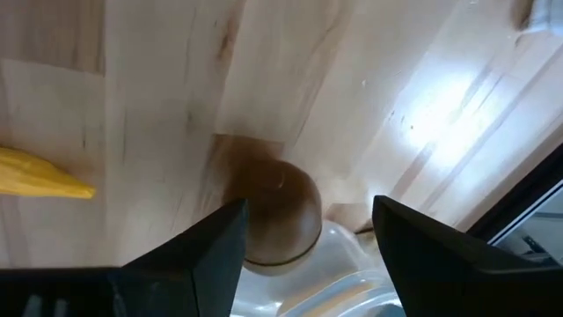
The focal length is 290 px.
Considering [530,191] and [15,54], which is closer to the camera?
[15,54]

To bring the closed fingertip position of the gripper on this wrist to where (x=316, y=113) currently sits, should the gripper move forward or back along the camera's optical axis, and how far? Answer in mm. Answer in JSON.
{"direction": "forward", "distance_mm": 38}

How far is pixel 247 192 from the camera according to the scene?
0.127 meters

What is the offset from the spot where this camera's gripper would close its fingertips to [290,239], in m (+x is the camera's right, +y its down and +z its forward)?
(-0.009, 0.016, 0.013)

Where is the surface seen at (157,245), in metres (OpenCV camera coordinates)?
(-0.082, 0.054, 0.180)

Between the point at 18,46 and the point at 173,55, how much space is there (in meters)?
0.048

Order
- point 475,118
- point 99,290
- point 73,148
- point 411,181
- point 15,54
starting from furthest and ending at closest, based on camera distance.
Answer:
point 411,181, point 475,118, point 73,148, point 15,54, point 99,290

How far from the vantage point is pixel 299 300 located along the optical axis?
234mm

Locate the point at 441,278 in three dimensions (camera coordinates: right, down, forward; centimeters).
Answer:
(3.6, 2.8, 6.6)

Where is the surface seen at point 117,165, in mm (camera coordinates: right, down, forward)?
(-80, 3, 134)

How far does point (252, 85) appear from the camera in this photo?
127 mm

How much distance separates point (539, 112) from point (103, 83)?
26.8 cm

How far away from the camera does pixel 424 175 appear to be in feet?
0.701

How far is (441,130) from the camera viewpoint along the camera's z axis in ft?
0.603

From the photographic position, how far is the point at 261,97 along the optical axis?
0.132 metres

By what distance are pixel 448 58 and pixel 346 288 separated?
18.1 centimetres

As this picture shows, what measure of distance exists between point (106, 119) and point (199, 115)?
1.48 inches

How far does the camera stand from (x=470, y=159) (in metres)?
0.217

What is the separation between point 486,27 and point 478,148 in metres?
0.100

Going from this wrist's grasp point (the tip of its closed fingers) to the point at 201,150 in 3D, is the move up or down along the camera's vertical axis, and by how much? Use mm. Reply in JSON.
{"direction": "up", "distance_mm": 23}

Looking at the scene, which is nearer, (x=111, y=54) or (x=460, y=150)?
(x=111, y=54)

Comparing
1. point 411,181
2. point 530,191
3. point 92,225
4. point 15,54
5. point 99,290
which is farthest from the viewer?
point 530,191

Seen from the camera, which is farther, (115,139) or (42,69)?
(115,139)

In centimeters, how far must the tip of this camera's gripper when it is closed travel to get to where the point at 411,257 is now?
4.0

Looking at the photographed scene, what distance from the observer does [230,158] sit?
15.1cm

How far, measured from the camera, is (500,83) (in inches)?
6.72

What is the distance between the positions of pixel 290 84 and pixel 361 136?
0.191 ft
